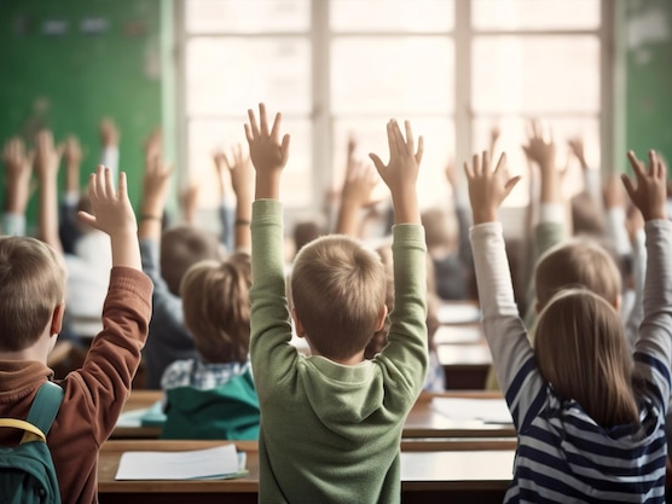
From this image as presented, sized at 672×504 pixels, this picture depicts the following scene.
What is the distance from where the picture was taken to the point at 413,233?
5.47 feet

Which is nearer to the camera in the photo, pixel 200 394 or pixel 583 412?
pixel 583 412

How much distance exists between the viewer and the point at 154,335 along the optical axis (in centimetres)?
285

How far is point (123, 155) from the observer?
7195 millimetres

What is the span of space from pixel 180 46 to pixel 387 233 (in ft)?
8.26

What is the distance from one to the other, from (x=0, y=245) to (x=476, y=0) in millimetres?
6517

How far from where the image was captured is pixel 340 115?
299 inches

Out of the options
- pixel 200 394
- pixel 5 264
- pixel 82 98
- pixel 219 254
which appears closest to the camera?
pixel 5 264

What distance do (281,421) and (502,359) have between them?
16.2 inches

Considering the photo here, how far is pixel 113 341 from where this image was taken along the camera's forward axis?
153 centimetres

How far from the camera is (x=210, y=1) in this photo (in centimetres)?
749

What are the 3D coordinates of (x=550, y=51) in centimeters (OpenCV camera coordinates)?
(166, -155, 762)

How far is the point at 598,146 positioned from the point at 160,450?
6.30 m

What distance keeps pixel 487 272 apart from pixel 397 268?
22 cm

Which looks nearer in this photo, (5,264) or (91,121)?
(5,264)

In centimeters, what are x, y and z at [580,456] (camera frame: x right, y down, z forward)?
(40, 33, 162)

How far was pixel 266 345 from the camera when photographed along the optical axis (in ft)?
5.16

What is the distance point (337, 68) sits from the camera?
7570 mm

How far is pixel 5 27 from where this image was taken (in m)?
7.15

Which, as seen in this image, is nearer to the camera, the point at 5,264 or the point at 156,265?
the point at 5,264

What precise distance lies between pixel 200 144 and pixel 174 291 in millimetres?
4503

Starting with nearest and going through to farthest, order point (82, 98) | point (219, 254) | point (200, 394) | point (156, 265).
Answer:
point (200, 394), point (156, 265), point (219, 254), point (82, 98)

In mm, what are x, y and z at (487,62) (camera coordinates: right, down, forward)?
(1167, -1460, 7592)
